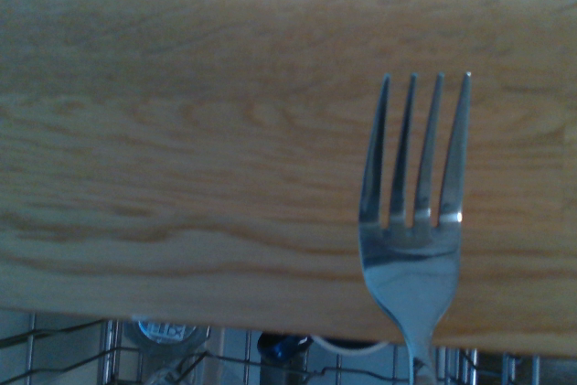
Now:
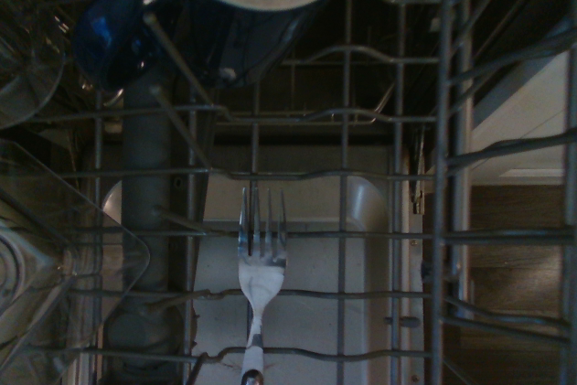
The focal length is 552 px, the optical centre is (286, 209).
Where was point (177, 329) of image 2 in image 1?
out of view
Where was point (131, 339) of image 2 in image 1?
out of view
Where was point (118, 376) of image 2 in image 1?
out of view
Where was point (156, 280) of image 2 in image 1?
out of view
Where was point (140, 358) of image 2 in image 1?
out of view
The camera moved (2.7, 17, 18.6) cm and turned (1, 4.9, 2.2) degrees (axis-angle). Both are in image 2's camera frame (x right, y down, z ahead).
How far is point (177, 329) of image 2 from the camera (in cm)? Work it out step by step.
In image 1: out of view, so can't triangulate
Depth ≈ 30.3 cm
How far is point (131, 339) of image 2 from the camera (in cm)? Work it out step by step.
In image 1: out of view, so can't triangulate
Depth ≈ 29.8 cm
